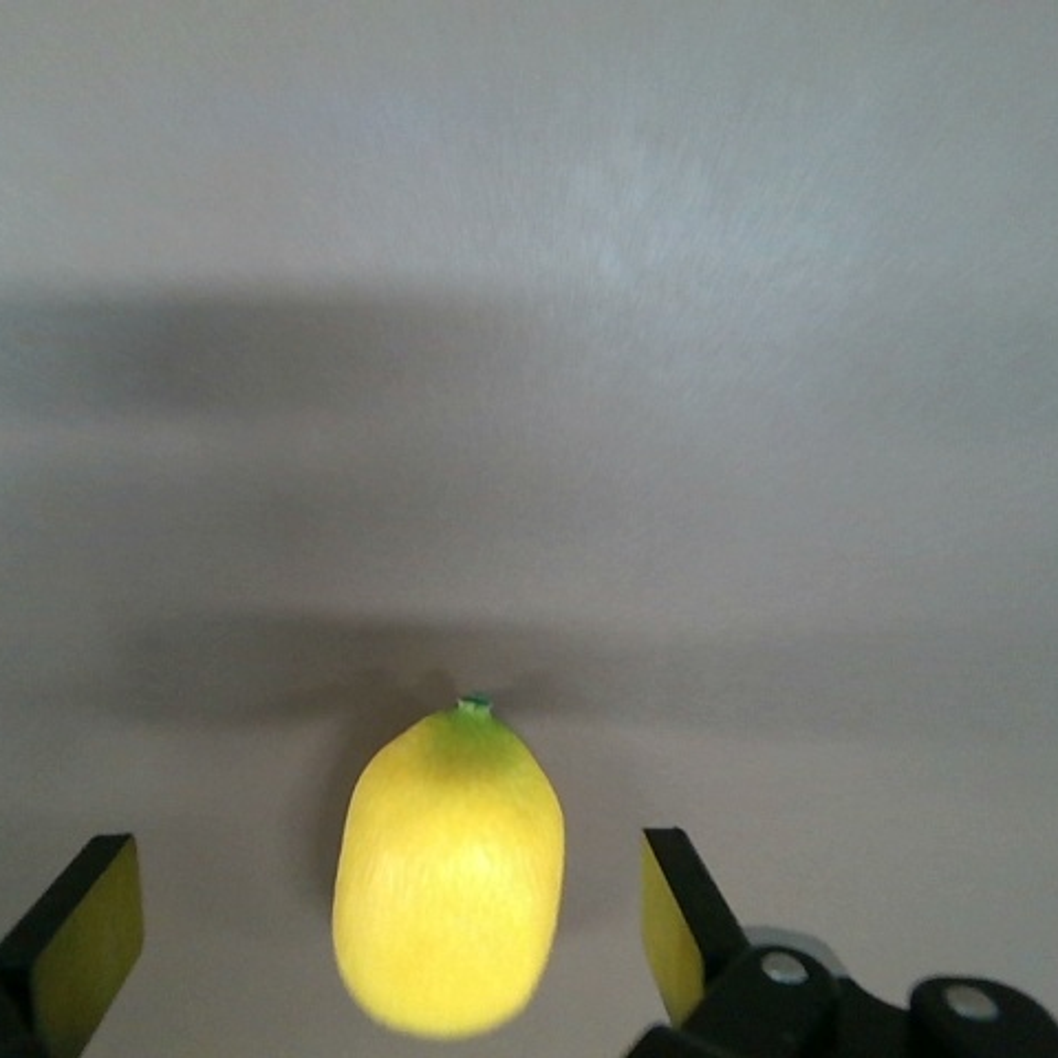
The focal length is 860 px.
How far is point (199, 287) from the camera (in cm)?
22.4
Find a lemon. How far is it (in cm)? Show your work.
Pixel: (450, 871)
Edge pixels: (342, 851), (560, 882)
Apparent span = sqrt((560 - 342)^2 + (882 - 851)^2) = 220 px
Physical span ≈ 5.5 cm
Depth = focal length * physical span / apparent span = 860 * 5.5 / 220 = 21.5 cm
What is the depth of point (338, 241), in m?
0.220
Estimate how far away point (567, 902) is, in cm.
27.5
